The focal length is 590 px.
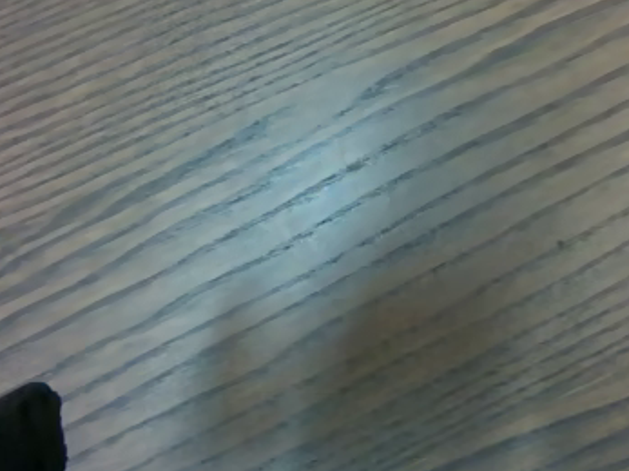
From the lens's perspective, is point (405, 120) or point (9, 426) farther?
point (405, 120)

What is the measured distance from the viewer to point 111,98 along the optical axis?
0.20m

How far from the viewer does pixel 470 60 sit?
0.610 feet

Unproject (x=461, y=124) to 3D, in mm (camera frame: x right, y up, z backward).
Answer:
(48, 36, -185)

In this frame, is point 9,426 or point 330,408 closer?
point 9,426

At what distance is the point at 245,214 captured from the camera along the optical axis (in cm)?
19.1

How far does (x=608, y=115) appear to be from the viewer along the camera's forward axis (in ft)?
0.59

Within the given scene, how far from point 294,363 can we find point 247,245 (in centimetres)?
4.0

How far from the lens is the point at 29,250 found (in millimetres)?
198

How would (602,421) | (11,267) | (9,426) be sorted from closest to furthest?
1. (9,426)
2. (602,421)
3. (11,267)

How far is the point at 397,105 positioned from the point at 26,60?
12.4 cm

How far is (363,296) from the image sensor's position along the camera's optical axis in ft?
0.61

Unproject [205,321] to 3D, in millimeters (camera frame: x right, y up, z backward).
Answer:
(-34, -27, -191)

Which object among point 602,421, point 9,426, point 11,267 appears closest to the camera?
point 9,426

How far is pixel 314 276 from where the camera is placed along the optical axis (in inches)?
7.42

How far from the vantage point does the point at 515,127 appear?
0.603ft

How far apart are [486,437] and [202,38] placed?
15.7 cm

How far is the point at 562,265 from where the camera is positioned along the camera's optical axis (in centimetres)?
18.1

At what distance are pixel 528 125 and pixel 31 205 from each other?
163 mm

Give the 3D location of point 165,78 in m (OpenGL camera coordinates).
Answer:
(-0.048, 0.052, -0.196)

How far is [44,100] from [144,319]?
0.261 feet

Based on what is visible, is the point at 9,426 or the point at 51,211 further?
the point at 51,211

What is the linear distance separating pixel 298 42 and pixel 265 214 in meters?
0.06
